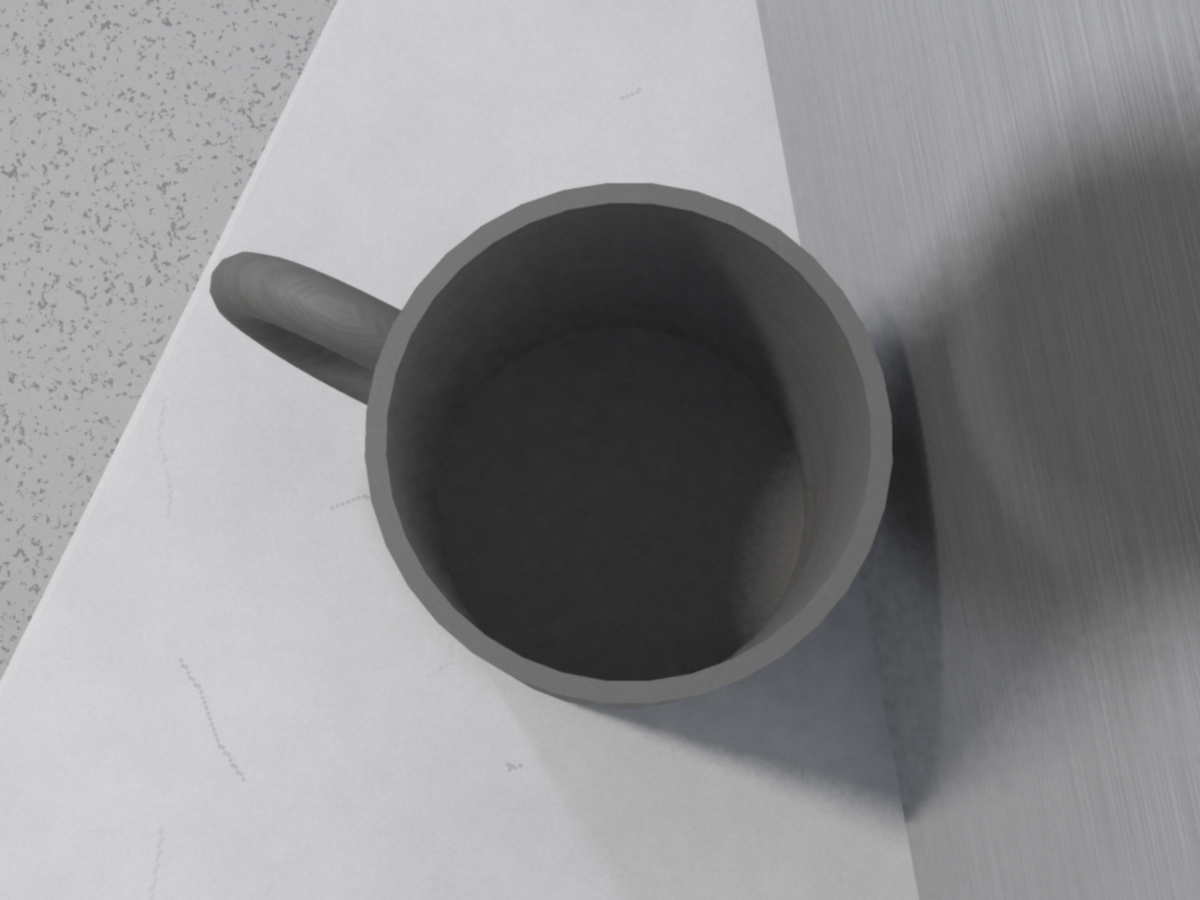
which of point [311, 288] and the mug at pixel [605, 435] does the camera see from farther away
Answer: the mug at pixel [605, 435]
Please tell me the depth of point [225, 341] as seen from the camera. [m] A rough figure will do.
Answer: about 0.33 meters
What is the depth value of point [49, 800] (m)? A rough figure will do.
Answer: about 0.32 meters
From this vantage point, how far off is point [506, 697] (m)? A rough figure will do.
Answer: about 0.32 meters
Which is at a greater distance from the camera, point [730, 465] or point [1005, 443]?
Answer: point [730, 465]
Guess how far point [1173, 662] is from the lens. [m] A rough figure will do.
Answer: about 0.16 meters
